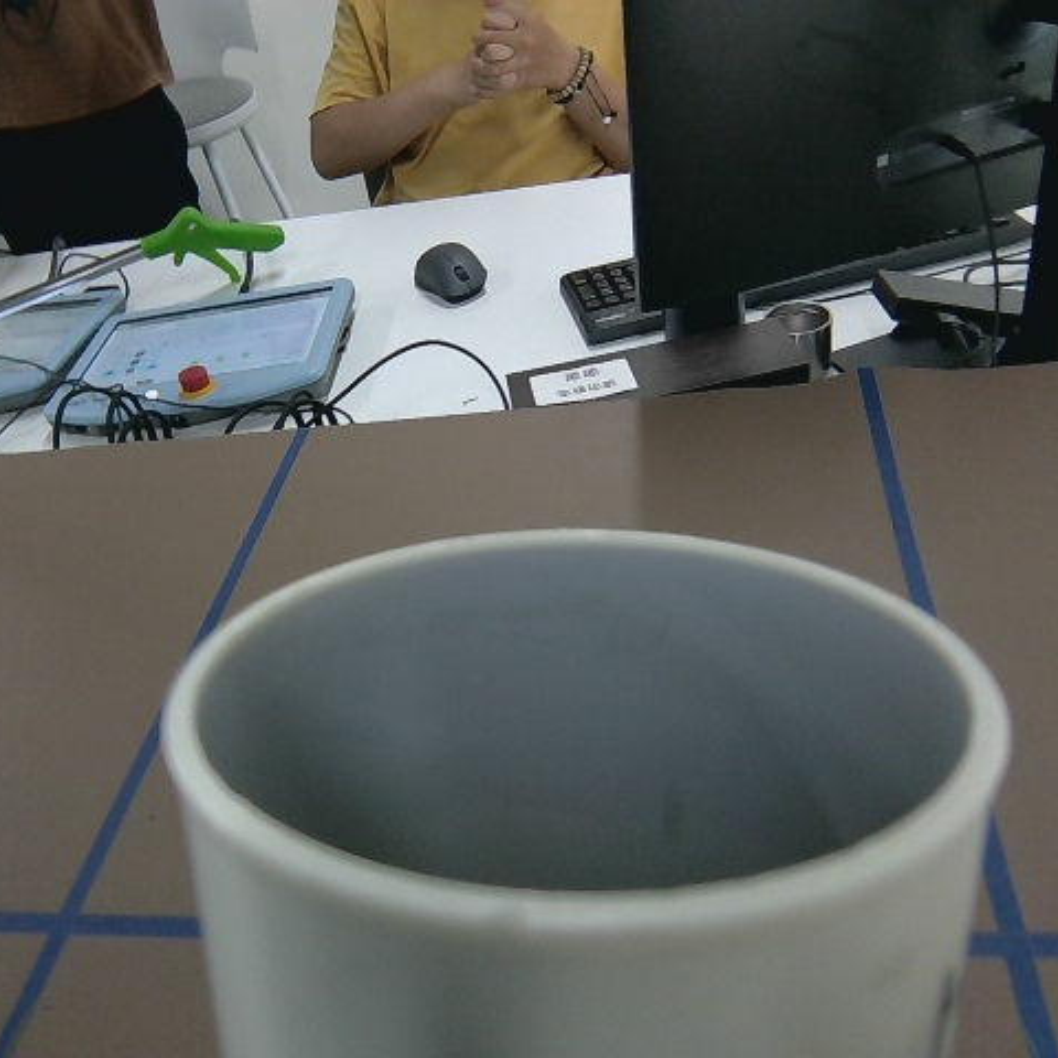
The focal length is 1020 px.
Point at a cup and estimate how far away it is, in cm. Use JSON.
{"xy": [554, 792], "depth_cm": 13.2}
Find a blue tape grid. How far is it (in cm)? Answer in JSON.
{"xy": [1010, 942], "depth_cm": 38.1}
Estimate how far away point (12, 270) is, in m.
1.462
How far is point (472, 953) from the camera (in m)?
0.076
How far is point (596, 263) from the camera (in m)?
1.127
